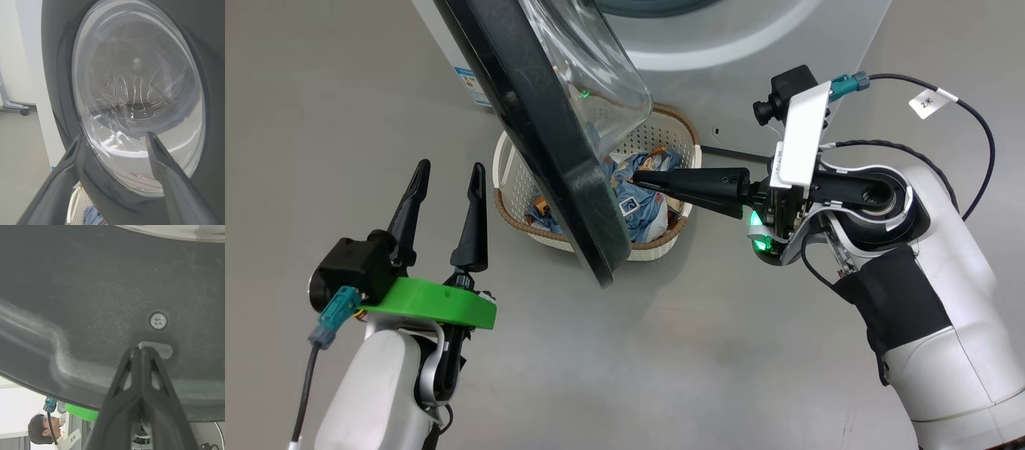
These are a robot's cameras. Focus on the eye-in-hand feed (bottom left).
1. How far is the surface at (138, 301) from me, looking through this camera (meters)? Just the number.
0.155
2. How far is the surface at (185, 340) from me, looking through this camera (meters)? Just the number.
0.148
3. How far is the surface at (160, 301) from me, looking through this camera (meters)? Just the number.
0.156
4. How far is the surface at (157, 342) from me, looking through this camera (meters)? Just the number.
0.147
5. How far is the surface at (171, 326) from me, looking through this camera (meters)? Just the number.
0.150
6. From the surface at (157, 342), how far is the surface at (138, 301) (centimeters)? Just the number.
2.7
